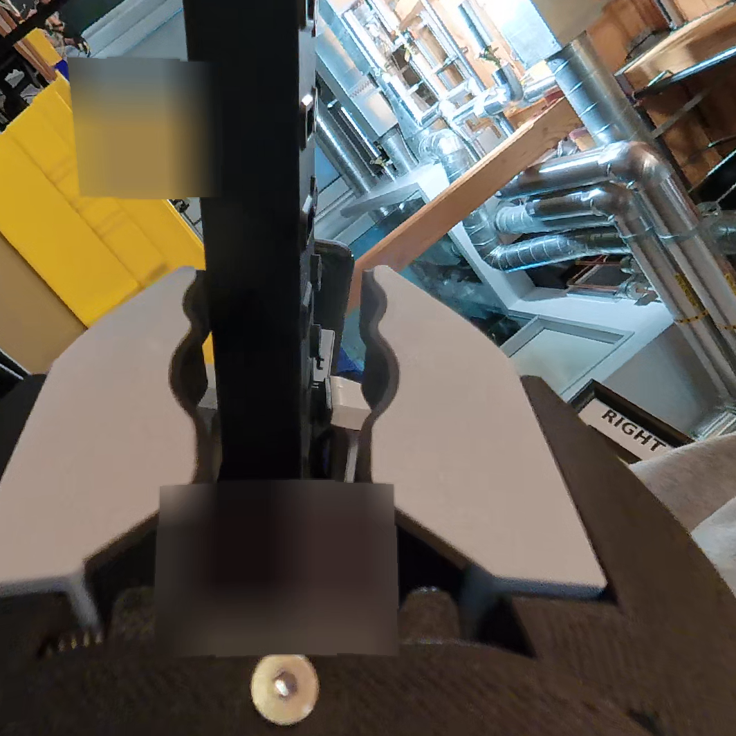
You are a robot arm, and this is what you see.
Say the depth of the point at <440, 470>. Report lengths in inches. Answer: Depth: 3.1 inches.
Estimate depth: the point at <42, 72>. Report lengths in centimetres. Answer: About 300.7 centimetres.
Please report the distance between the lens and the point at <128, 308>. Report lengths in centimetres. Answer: About 10.1 centimetres.
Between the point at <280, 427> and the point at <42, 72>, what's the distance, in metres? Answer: Roughly 3.957 metres in a straight line.
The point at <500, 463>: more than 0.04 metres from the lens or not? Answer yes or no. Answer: yes
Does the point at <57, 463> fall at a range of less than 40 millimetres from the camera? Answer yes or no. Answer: no
